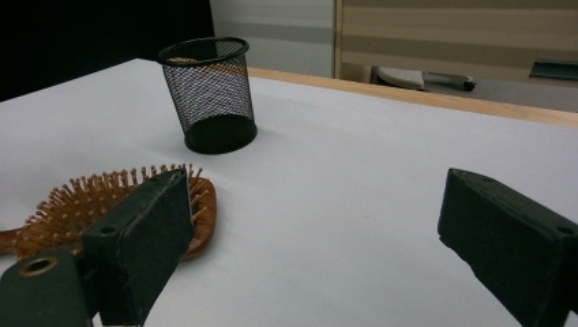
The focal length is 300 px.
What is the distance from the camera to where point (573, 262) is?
58mm

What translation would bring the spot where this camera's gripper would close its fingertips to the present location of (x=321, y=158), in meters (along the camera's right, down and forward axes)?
(0.024, -0.011, 0.180)

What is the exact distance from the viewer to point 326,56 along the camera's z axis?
58.24 inches

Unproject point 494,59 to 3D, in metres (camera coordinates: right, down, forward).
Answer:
(0.819, -0.413, 1.167)

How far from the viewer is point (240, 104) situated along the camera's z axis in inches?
11.67

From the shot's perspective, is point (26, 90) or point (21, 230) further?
point (26, 90)

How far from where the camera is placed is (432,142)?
0.30m

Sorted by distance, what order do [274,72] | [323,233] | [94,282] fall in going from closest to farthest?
[94,282]
[323,233]
[274,72]

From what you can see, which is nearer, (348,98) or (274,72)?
(348,98)

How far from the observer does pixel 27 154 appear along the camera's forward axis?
0.33 meters

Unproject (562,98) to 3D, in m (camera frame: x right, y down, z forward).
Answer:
(1.534, -0.360, 1.647)

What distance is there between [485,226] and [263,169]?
0.22m

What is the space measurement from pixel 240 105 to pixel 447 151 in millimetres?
208

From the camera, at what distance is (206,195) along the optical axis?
0.23m

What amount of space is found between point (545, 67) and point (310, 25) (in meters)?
0.97

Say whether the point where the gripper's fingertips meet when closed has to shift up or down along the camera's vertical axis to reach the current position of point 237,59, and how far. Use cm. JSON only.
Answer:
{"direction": "up", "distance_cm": 10.2}

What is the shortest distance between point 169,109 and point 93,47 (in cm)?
121.8

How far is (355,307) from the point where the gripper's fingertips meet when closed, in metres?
0.10

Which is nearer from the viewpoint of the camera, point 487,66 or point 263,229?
point 263,229

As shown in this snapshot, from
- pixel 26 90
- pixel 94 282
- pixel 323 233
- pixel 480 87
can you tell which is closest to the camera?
pixel 94 282

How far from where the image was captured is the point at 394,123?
342 millimetres

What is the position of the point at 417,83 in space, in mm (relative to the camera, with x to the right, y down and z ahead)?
(789, -483, 1794)

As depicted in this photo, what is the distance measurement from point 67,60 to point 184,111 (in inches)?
52.31

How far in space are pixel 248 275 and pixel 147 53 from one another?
1.61 m

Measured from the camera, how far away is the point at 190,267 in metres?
0.20

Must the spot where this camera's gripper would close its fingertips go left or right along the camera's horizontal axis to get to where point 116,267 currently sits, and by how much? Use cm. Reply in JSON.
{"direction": "left", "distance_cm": 4.3}

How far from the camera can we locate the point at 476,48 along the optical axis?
3.865 feet
